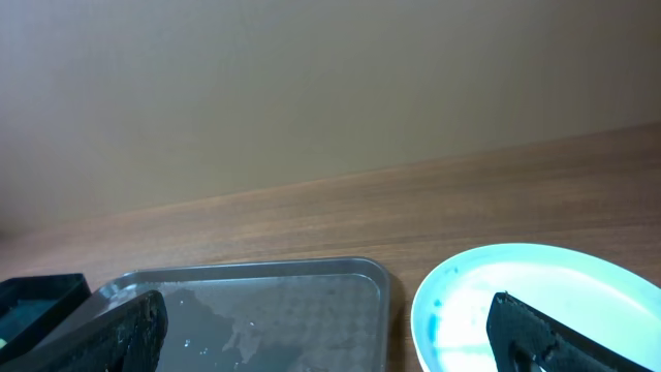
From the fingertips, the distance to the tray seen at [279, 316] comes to 27.9cm.
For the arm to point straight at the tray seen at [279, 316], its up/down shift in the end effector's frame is 19.9cm down.
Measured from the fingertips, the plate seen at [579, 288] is 29.0cm away.
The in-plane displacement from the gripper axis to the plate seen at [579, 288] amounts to 21.4cm to the right and 12.6cm down.
